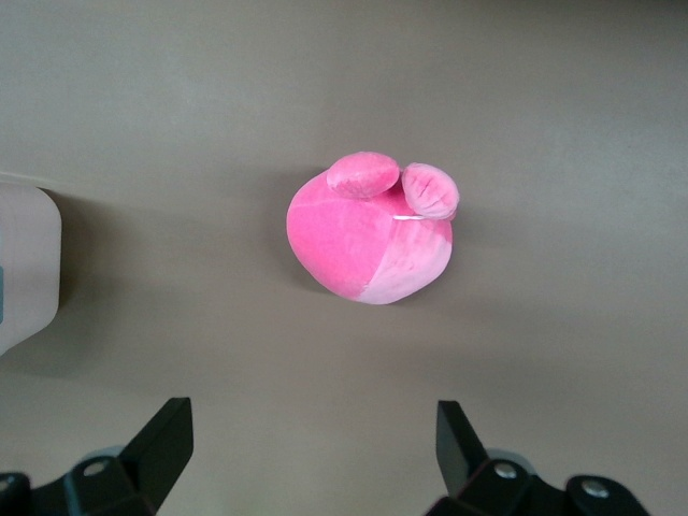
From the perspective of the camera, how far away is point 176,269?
54.8cm

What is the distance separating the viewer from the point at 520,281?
547 millimetres

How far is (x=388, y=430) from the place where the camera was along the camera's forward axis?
1.929 ft

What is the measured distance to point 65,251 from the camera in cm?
54.4

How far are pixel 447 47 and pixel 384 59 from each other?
77mm

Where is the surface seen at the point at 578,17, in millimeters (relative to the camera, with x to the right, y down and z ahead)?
(275, -287, 488)

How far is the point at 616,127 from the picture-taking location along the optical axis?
51.0 cm

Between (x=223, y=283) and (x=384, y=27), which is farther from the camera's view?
(x=223, y=283)

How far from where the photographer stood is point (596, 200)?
52.7 cm

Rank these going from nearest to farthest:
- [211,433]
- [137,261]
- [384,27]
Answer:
[384,27]
[137,261]
[211,433]

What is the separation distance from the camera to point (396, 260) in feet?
1.317

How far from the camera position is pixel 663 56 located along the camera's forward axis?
0.495 metres

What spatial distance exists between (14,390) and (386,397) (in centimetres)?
52.3

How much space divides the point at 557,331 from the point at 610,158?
0.763 feet

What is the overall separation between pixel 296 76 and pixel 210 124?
12.1 centimetres

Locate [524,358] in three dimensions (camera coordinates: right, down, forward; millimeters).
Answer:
(243, 135, 566)

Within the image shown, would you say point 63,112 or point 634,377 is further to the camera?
point 634,377

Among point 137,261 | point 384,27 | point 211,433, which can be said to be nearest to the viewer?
point 384,27

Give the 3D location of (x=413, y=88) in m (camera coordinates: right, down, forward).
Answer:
(0.081, -0.208, 0.505)

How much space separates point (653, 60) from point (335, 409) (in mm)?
597

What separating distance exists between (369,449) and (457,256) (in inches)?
11.94

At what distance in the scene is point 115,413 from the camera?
0.587m

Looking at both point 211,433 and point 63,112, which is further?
point 211,433
